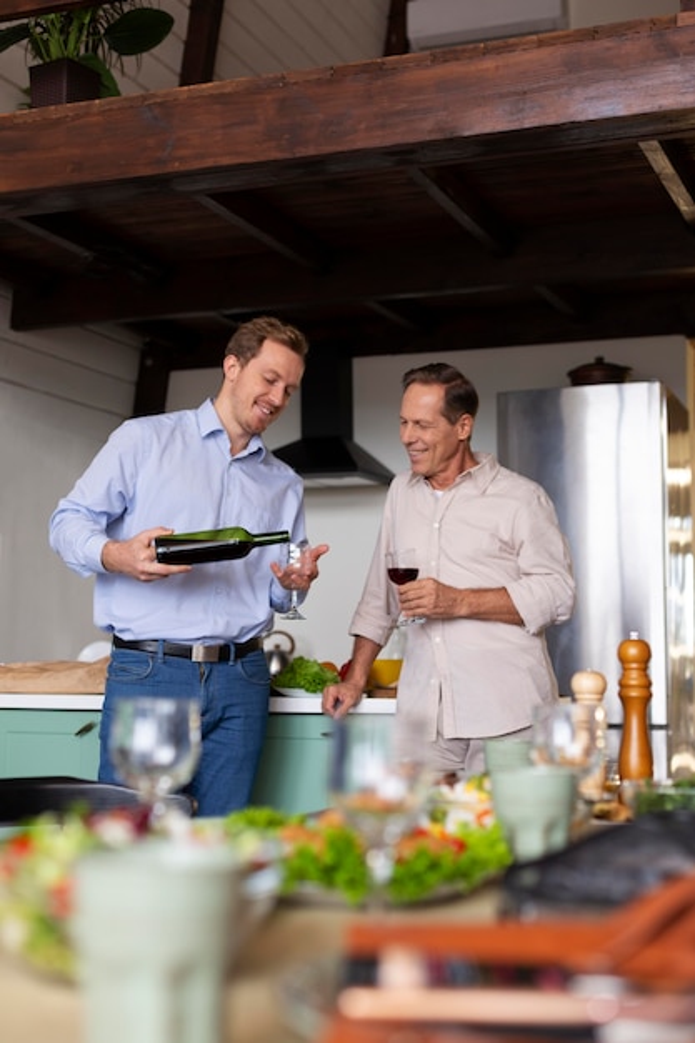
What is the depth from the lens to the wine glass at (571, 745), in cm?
160.8
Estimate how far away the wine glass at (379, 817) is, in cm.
108.2
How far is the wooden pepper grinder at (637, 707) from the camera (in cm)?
231.6
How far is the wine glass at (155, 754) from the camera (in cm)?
121.1
